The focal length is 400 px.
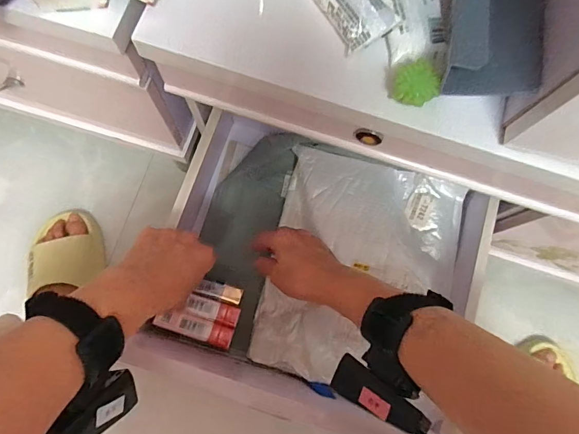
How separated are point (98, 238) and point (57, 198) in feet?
0.370

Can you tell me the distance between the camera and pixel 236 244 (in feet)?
1.665

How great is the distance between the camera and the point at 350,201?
1.597 ft

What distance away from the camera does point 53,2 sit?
0.301 m

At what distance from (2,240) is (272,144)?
1.575ft

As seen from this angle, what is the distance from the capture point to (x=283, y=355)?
1.480 feet

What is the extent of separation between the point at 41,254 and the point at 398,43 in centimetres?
55.3

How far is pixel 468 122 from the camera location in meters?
0.319

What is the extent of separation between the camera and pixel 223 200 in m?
0.504

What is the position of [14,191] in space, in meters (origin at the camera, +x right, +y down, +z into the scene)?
(-0.459, -0.043, 0.658)

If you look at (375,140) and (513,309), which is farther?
(513,309)

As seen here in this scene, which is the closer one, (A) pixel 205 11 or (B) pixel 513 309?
(A) pixel 205 11

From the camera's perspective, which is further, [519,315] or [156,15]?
[519,315]

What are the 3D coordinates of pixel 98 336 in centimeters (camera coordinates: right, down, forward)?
(-12.0, 7.4, 25.0)

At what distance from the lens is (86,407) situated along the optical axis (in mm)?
258

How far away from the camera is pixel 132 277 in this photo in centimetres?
29.6

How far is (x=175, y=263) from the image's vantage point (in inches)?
13.37

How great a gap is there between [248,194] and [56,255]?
12.11 inches

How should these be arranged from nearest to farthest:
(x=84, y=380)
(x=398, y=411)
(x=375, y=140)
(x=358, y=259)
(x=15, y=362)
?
(x=15, y=362) → (x=84, y=380) → (x=398, y=411) → (x=375, y=140) → (x=358, y=259)

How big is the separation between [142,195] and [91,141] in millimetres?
129

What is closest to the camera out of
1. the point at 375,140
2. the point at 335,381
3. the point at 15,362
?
the point at 15,362

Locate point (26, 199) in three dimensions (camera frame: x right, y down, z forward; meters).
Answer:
(-0.437, -0.029, 0.656)

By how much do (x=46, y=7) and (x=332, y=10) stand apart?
223 mm
